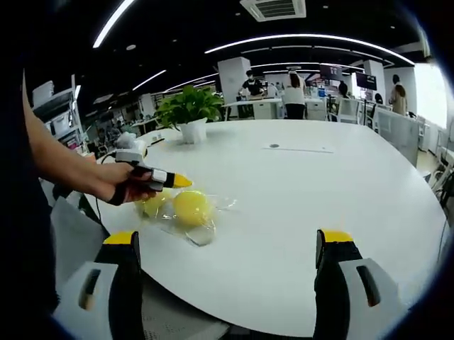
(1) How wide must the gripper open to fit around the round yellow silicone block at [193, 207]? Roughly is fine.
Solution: 3 in
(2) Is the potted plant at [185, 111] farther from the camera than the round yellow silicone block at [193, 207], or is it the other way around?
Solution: the potted plant
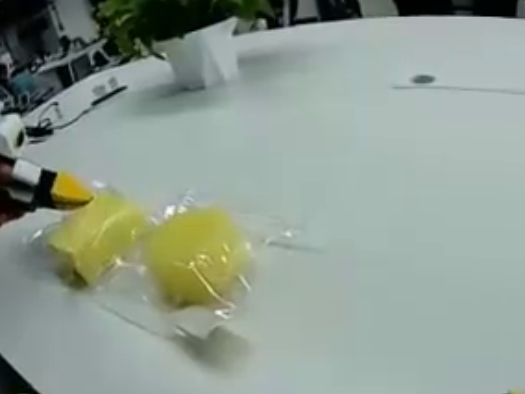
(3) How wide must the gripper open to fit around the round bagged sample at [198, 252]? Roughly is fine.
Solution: 3 in
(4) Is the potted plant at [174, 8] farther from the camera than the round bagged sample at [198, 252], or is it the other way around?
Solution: the potted plant
